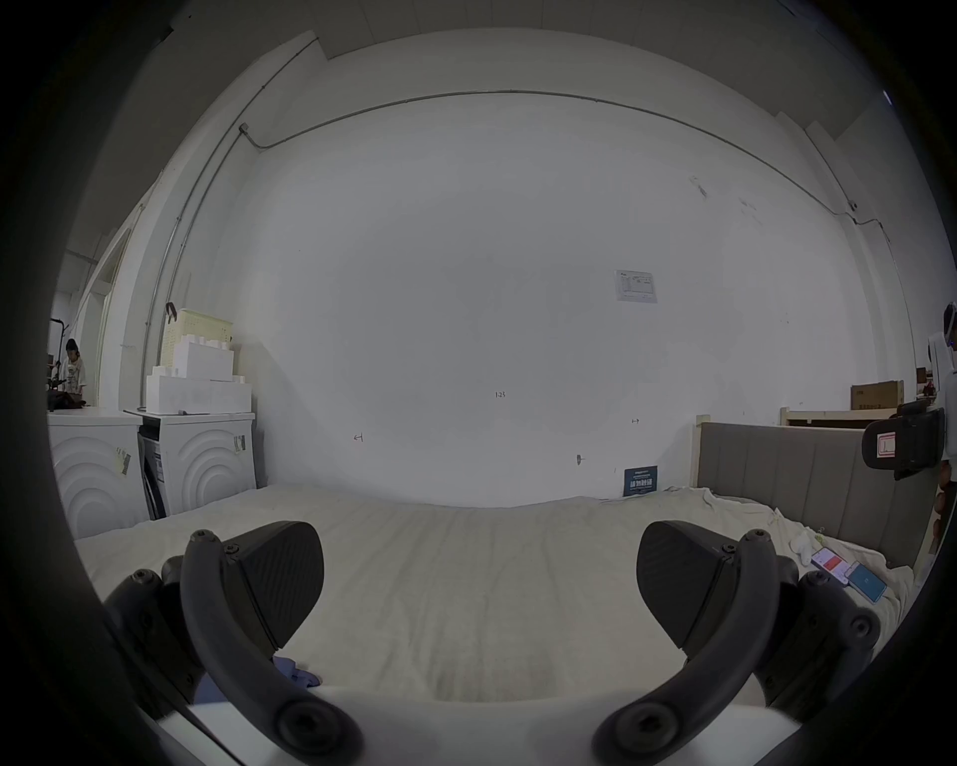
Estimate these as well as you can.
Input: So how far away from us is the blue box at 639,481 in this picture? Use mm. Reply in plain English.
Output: The blue box at 639,481 lies at roughly 1106 mm from the camera.
